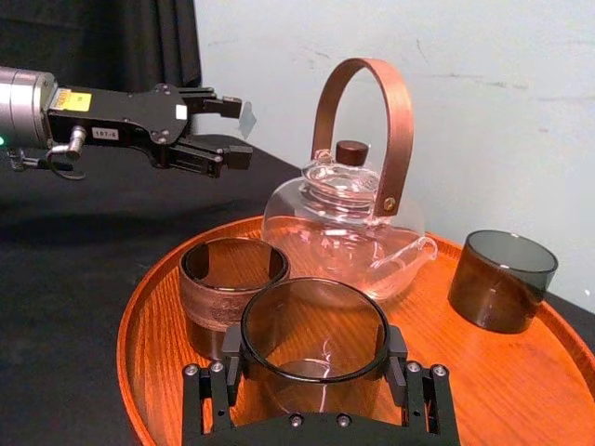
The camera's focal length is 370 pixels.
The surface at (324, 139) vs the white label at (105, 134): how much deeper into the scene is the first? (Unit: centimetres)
6.9
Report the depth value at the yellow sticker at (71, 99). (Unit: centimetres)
27.4
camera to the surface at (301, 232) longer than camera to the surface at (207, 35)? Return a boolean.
false
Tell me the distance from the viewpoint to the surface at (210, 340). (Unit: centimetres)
22.5
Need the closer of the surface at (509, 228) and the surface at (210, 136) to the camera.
surface at (509, 228)
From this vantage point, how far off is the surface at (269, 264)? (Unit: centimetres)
26.4
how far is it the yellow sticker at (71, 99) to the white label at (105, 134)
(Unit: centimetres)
3.6
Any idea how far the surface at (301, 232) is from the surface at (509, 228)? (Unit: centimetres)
24.0
